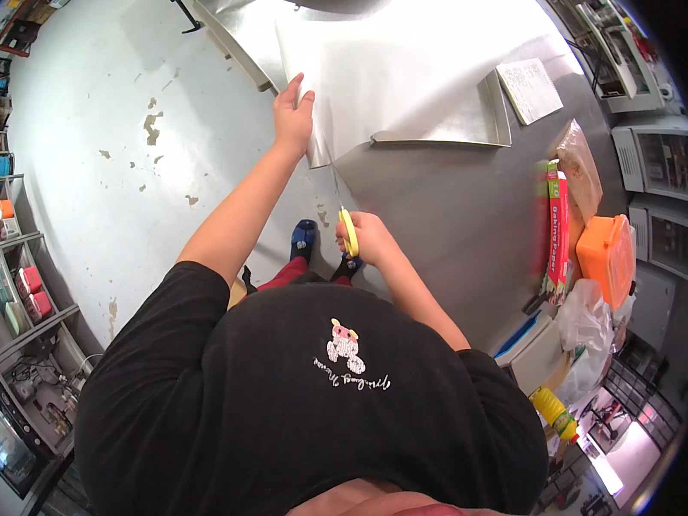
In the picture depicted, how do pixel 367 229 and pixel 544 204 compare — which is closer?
pixel 367 229

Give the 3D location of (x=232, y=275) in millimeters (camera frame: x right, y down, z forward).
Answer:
(-142, 22, 317)

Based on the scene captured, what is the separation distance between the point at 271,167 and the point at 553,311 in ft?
2.639

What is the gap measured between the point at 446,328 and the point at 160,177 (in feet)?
4.964

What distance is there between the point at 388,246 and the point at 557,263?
0.500 meters

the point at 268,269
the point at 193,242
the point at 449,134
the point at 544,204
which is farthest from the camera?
the point at 268,269

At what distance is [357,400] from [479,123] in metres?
0.569

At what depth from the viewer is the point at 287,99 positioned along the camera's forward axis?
0.354 m

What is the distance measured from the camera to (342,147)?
0.376m

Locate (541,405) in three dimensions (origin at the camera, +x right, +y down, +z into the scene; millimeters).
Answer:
(757, 526, 651)

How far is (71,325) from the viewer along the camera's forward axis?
1.272 m

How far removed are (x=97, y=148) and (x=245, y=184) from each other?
5.931 feet

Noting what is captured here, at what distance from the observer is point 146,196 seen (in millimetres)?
1162

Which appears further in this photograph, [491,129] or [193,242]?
[491,129]

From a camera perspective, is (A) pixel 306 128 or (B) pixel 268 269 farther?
(B) pixel 268 269

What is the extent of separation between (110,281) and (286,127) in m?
1.727

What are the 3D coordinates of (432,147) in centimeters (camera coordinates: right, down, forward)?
(18.2, -21.9, 47.8)

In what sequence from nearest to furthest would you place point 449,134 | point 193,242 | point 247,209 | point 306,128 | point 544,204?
point 193,242 < point 247,209 < point 306,128 < point 449,134 < point 544,204

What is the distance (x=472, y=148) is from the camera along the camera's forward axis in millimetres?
481

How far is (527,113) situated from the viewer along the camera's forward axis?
0.458 m

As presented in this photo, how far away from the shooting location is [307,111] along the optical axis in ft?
1.170

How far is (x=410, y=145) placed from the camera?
1.533 ft

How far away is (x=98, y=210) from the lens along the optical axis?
44.34 inches
